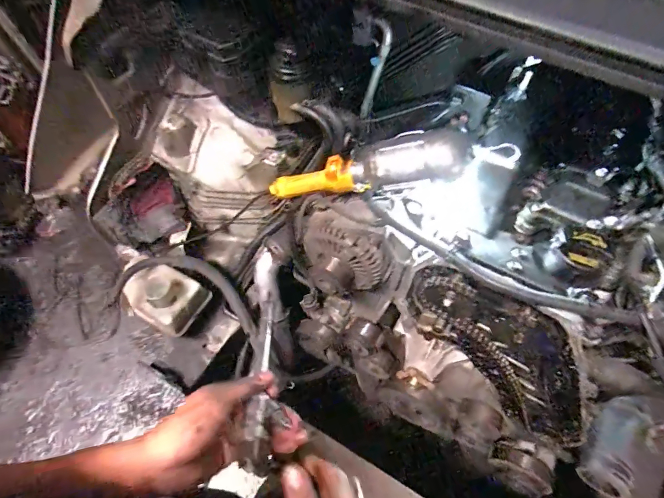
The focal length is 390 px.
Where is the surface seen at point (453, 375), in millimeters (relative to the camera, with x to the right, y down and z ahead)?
(226, 234, 721)

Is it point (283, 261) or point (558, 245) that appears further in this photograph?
point (283, 261)

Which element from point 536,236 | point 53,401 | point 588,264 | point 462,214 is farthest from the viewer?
point 53,401

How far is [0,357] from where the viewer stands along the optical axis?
1.421m

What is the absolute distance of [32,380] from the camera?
1365mm

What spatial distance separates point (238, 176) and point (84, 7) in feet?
1.299

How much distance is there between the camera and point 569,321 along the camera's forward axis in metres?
0.440

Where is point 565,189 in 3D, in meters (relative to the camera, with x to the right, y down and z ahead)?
(0.346, -0.088, 0.571)

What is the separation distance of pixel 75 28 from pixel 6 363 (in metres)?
1.297

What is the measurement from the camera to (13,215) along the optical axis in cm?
145.0

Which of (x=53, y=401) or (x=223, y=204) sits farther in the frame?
(x=53, y=401)

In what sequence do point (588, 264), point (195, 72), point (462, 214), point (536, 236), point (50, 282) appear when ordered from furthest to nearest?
point (50, 282) → point (195, 72) → point (462, 214) → point (536, 236) → point (588, 264)

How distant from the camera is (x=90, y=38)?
0.651 metres

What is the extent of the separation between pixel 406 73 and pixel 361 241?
439 millimetres

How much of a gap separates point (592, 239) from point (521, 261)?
79 millimetres

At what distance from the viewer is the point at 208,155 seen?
2.849 feet

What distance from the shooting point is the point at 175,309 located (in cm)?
75.5

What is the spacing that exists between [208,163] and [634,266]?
81.6cm

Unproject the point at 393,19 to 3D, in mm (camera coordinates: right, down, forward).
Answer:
(111, -410, 694)

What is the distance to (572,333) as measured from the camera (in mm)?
452

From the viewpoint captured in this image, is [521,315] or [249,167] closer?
[521,315]

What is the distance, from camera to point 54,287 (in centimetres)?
149.1

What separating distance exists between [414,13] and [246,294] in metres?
0.672
